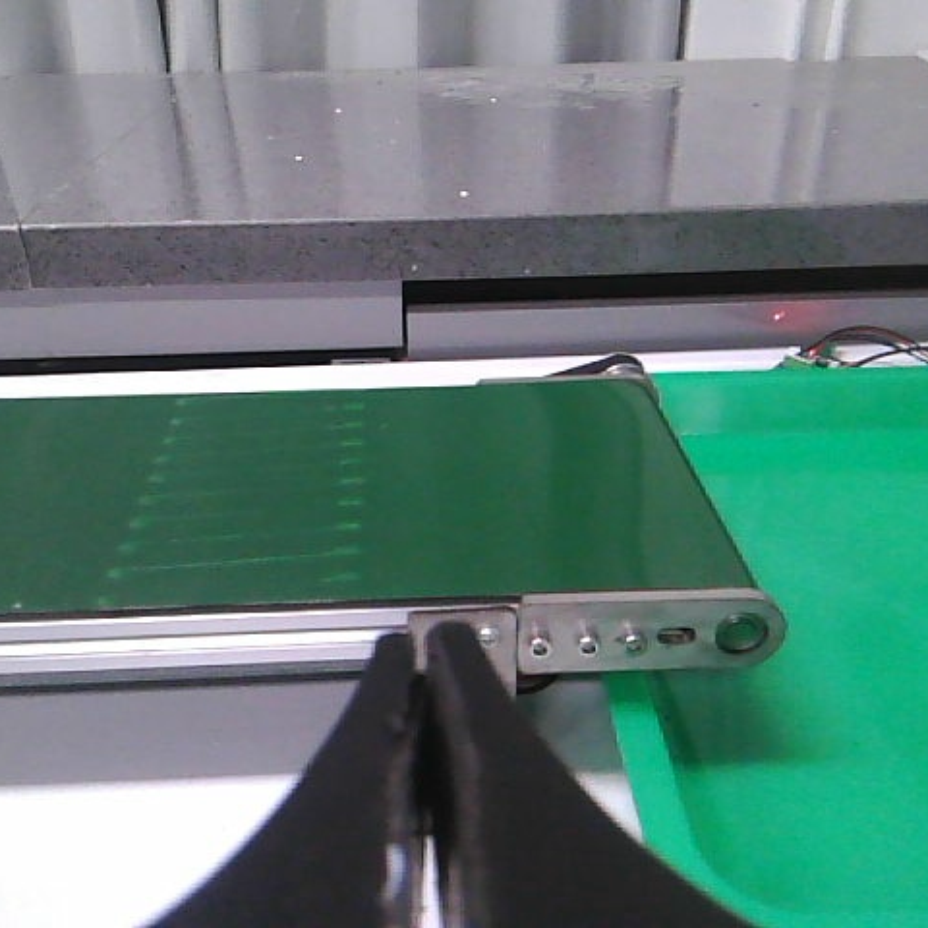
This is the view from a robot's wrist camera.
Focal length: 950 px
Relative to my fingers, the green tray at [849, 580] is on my right.
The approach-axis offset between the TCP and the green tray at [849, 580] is 26 cm.
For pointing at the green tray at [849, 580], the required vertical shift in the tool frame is down.
